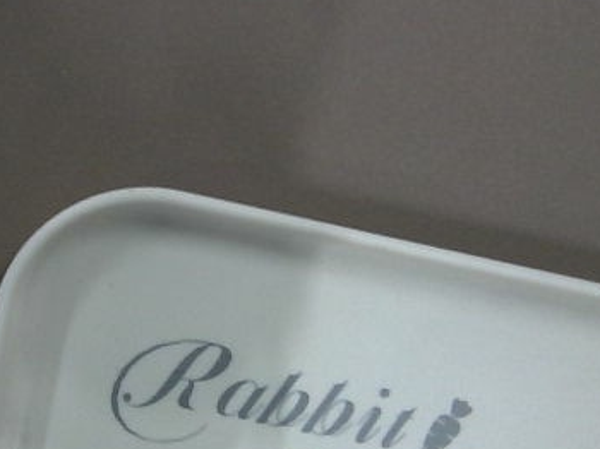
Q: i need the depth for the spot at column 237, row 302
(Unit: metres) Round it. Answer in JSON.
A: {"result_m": 0.20}
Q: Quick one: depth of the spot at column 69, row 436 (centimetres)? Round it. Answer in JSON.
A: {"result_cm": 20}
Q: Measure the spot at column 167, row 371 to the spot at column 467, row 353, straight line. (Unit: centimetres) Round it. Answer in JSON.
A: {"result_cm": 8}
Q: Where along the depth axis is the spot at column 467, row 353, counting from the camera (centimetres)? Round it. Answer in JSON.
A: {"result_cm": 21}
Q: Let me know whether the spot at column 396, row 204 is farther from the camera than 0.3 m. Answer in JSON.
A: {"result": false}
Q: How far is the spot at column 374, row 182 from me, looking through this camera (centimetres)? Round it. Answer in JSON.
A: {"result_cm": 20}
